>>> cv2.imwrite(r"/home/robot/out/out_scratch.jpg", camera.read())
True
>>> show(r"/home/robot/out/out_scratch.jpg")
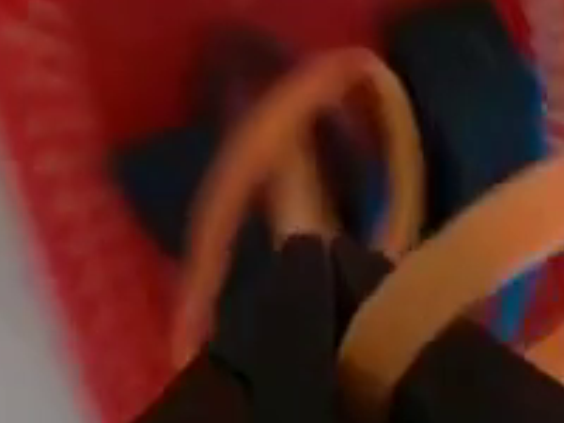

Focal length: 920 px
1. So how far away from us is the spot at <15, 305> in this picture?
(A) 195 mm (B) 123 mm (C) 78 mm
(A) 195 mm
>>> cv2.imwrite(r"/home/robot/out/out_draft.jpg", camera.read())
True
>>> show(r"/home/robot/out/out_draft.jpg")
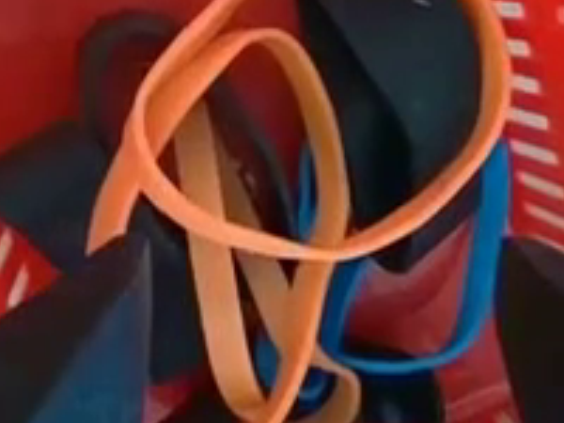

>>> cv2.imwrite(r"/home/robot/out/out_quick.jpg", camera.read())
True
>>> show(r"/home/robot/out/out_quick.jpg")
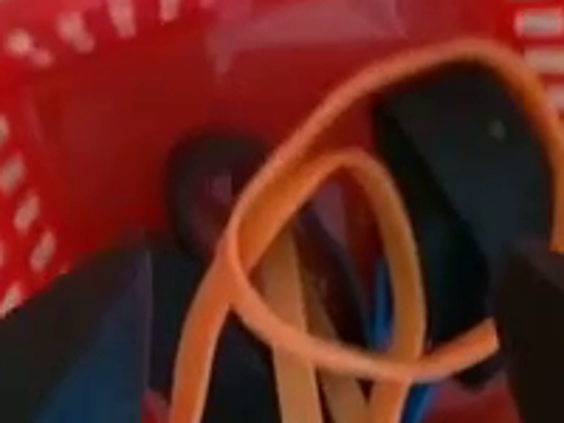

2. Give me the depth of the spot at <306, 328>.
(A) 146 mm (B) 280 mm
(A) 146 mm
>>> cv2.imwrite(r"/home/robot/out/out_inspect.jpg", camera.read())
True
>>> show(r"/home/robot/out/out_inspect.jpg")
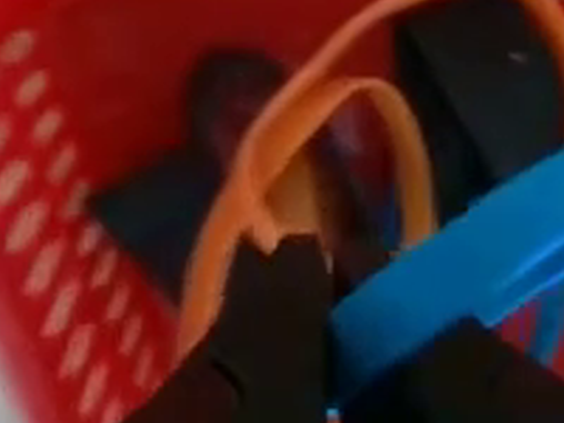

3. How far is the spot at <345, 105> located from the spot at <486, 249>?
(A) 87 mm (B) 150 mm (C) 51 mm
(A) 87 mm
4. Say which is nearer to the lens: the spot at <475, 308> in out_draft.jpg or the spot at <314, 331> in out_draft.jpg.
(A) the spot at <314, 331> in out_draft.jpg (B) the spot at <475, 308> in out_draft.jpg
(A) the spot at <314, 331> in out_draft.jpg
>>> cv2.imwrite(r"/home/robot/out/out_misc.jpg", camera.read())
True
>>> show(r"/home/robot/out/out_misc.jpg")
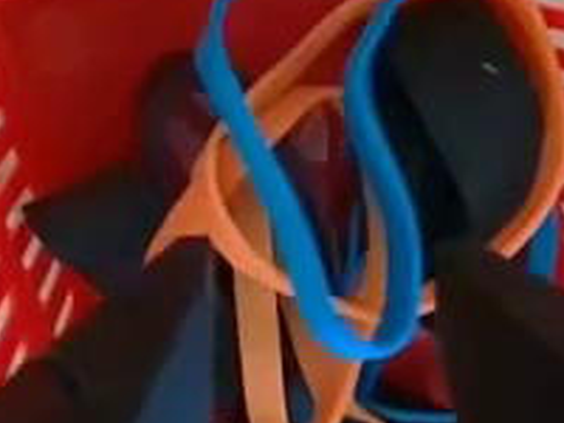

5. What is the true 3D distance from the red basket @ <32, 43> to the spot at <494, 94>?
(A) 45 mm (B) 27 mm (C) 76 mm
(C) 76 mm
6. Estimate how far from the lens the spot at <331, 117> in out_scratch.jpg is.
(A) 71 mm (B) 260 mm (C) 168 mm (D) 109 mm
(C) 168 mm
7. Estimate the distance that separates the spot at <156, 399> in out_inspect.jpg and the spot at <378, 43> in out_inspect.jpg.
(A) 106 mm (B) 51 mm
(A) 106 mm
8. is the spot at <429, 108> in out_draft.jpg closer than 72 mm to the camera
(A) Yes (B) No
(B) No
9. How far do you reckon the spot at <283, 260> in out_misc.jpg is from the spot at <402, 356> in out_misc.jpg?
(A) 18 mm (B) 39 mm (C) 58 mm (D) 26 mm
(C) 58 mm
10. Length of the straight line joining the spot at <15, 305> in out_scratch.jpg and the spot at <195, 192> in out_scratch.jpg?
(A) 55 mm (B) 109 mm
(A) 55 mm
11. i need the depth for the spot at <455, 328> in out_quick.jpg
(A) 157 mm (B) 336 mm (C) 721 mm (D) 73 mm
(A) 157 mm
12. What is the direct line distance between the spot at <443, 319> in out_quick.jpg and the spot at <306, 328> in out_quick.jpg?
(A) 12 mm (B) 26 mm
(B) 26 mm
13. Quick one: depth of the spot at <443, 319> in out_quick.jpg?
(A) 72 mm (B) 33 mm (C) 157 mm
(C) 157 mm
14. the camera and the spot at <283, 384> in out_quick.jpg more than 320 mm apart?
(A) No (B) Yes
(A) No
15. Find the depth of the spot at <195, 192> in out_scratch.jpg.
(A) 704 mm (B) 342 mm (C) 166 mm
(C) 166 mm
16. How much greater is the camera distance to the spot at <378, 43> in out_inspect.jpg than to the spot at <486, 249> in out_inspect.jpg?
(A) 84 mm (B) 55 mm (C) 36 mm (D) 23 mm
(A) 84 mm
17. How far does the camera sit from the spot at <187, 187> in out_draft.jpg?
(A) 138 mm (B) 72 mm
(A) 138 mm
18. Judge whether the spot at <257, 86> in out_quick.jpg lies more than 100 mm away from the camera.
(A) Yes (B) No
(A) Yes
